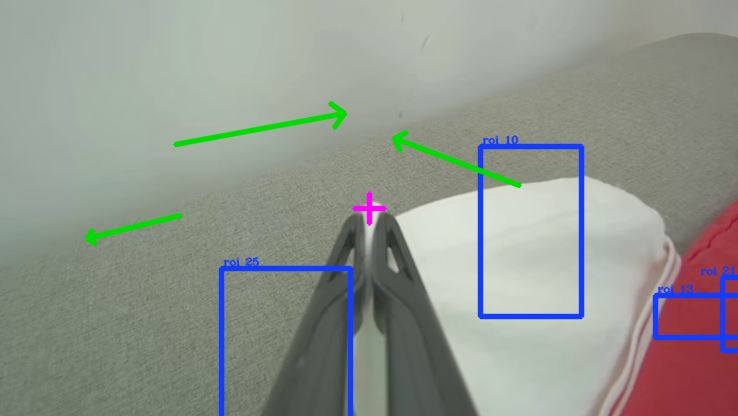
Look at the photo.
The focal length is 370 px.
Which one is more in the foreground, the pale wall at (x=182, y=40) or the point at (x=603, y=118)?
The pale wall at (x=182, y=40)
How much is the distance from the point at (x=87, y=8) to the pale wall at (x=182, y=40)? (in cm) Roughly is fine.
Approx. 6cm
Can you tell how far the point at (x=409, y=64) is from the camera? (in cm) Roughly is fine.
Approx. 41cm
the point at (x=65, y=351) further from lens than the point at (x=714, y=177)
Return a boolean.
False
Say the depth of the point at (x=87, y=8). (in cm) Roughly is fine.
Approx. 24cm
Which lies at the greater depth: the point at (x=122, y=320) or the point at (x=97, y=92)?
The point at (x=97, y=92)
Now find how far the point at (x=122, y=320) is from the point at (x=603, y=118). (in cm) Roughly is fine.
Approx. 40cm
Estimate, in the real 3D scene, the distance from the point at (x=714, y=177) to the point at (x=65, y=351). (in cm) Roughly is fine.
Approx. 43cm
